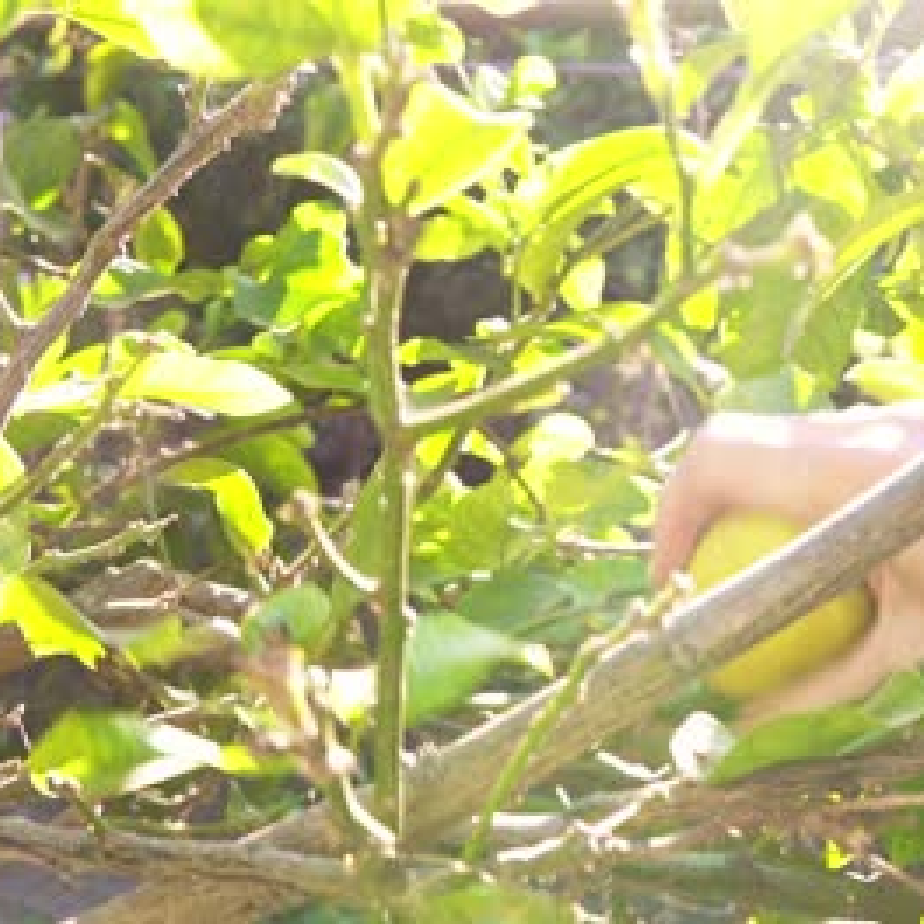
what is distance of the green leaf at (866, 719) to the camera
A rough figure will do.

1.2 m

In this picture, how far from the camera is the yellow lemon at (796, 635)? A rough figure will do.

1.4 m

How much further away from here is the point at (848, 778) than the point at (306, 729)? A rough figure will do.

0.2 m

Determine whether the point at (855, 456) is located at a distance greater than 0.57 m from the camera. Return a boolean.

True

